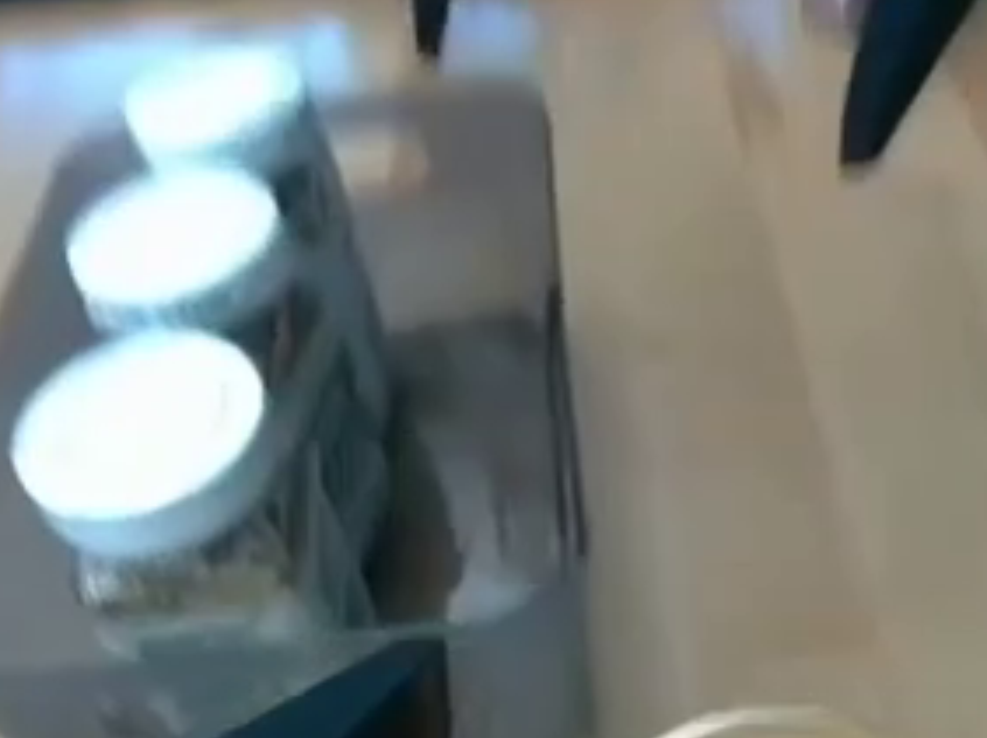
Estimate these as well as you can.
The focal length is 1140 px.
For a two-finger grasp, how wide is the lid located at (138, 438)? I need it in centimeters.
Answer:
4.4cm
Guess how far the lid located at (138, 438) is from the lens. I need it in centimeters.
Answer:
19.8cm
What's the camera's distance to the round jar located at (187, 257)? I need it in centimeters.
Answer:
23.2cm
